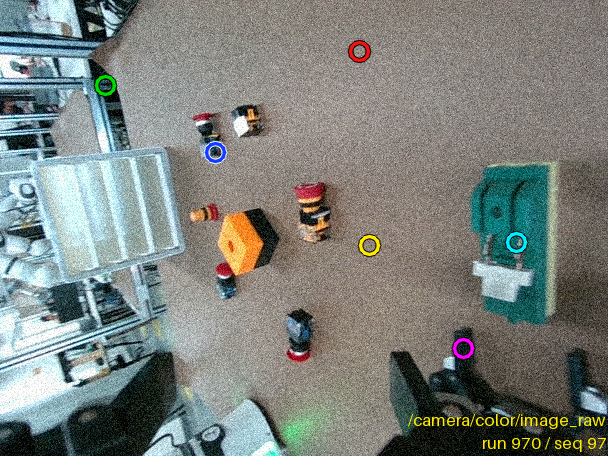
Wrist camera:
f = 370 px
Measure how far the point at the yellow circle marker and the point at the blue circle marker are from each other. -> Roughly 378 mm.
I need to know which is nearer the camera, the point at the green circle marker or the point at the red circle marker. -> The point at the red circle marker.
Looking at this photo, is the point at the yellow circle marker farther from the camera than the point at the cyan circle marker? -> Yes.
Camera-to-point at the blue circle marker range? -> Roughly 678 mm.
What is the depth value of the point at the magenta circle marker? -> Roughly 345 mm.
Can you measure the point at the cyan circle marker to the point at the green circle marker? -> Roughly 1802 mm.
